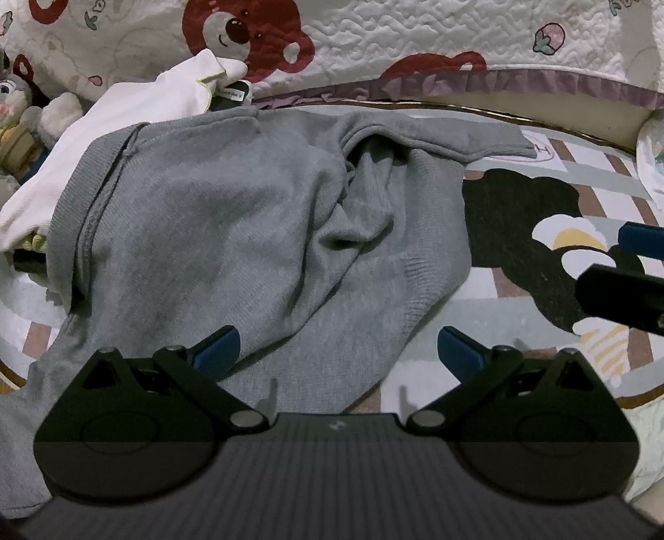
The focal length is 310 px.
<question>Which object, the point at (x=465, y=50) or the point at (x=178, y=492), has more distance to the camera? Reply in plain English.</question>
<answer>Farther: the point at (x=465, y=50)</answer>
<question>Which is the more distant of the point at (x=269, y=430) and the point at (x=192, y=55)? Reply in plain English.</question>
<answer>It would be the point at (x=192, y=55).</answer>
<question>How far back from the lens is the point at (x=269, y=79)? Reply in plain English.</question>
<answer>It's about 44.6 centimetres away.</answer>
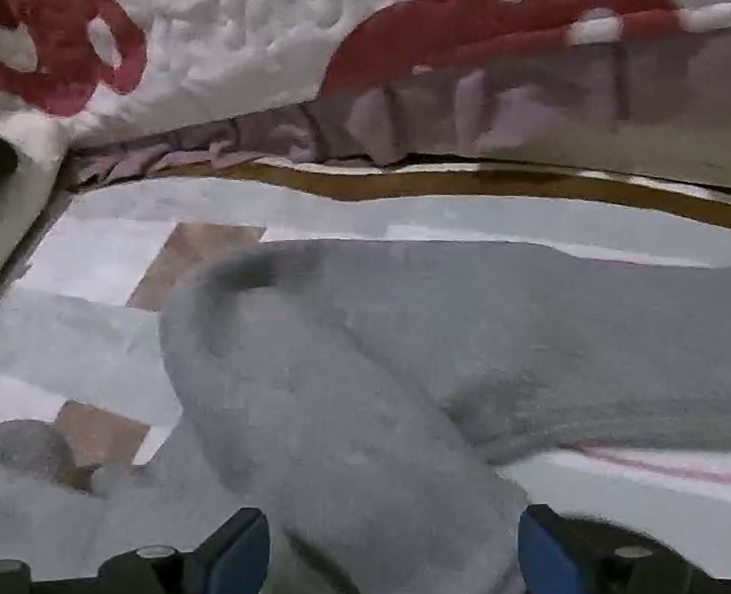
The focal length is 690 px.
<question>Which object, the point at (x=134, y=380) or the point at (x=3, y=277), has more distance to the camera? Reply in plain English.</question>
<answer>Farther: the point at (x=3, y=277)</answer>
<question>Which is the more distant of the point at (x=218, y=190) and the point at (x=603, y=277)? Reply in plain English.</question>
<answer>It would be the point at (x=218, y=190).</answer>
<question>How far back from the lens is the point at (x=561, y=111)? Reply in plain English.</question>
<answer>It's about 30.5 centimetres away.</answer>
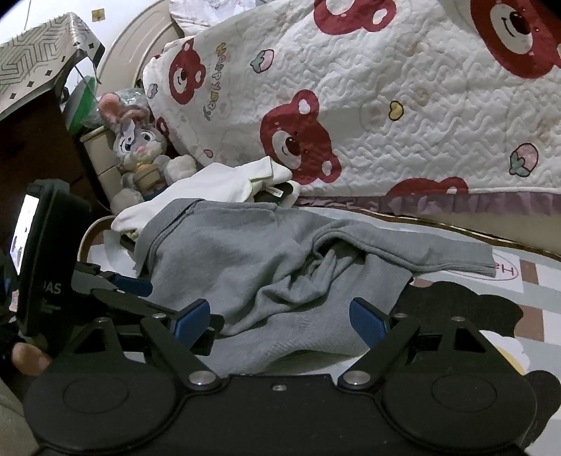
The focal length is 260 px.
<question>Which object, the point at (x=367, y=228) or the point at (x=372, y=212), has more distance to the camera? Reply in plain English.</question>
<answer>Farther: the point at (x=372, y=212)</answer>
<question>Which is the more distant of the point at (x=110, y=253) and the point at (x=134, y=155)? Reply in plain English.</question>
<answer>It would be the point at (x=134, y=155).</answer>
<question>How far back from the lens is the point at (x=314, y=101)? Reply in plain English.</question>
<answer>It's about 51.8 centimetres away.</answer>
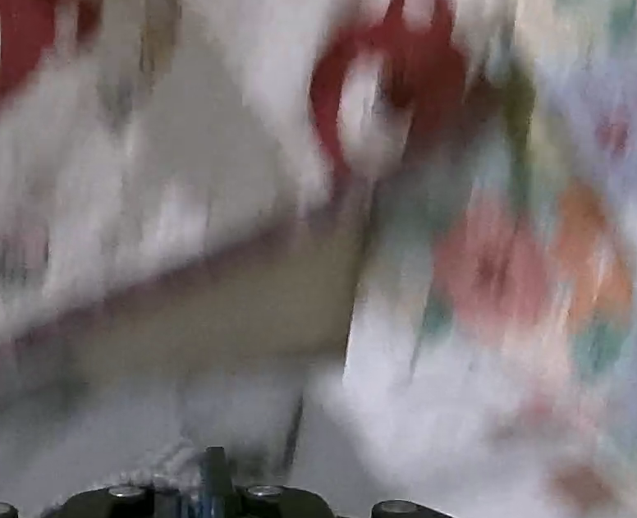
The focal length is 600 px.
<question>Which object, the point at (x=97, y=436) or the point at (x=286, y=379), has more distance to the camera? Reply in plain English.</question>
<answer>Farther: the point at (x=286, y=379)</answer>
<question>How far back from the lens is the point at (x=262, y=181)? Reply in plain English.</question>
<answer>It's about 66.7 centimetres away.</answer>
